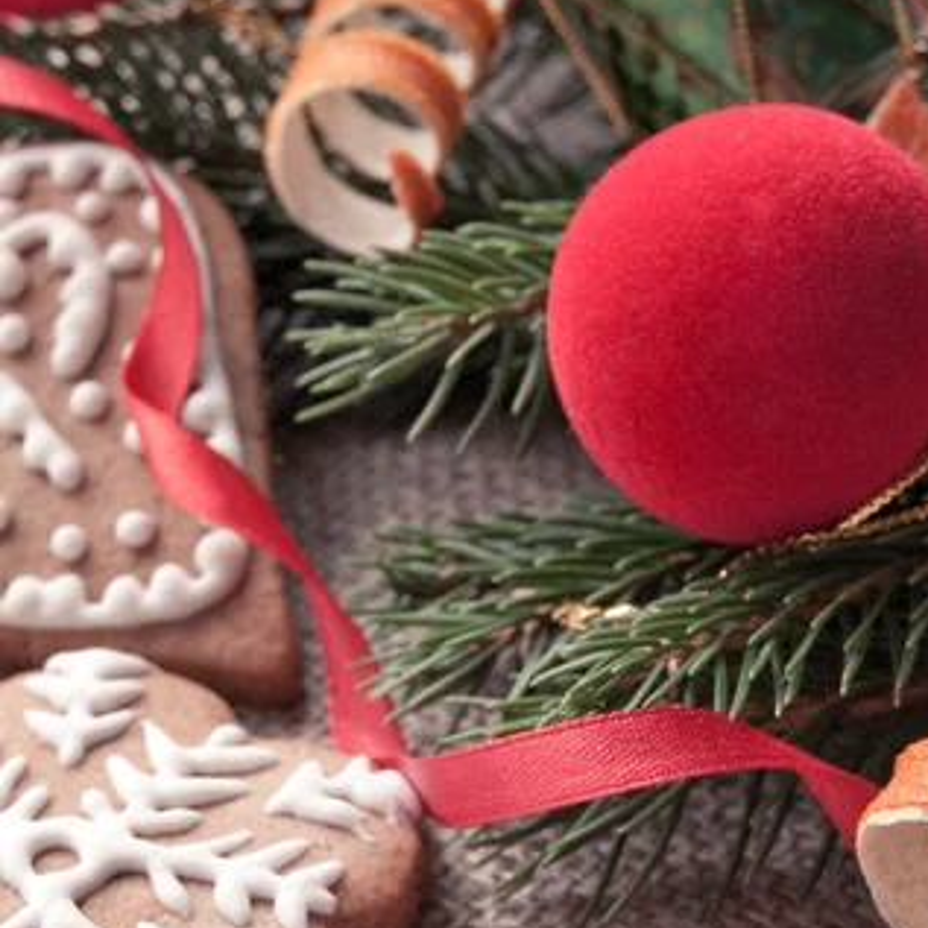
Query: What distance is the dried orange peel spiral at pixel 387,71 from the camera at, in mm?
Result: 372
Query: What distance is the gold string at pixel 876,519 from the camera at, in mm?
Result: 344
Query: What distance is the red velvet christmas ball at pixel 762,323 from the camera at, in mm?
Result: 319
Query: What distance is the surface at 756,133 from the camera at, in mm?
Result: 328
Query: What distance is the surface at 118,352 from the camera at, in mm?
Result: 384
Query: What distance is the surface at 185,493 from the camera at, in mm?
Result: 369
